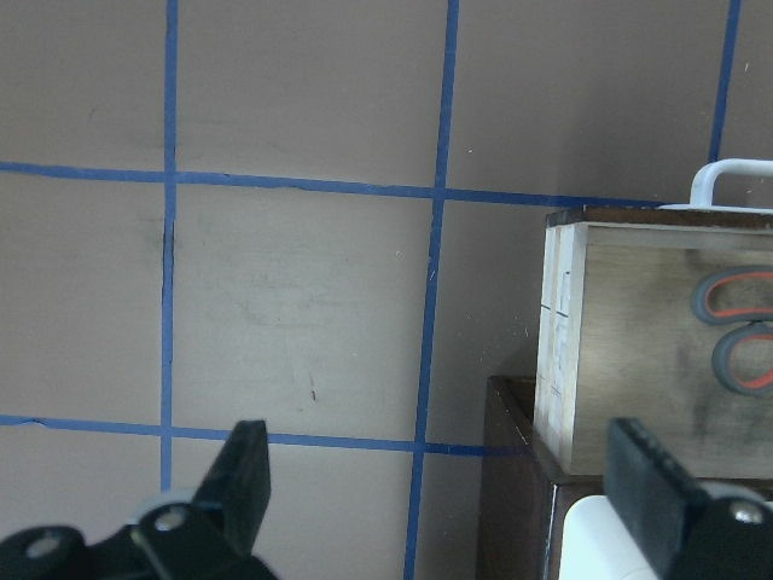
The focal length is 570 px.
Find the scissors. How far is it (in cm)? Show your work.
Pixel: (713, 308)
Edges: (731, 268), (731, 390)
Span in the image = 390 − 268 = 122 px
Real span ≈ 8.6 cm
Depth = focal length × real span / span in the image = 570 × 8.6 / 122 = 40.2 cm
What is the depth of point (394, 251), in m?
0.512
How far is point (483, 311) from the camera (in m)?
0.518
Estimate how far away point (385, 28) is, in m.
0.486
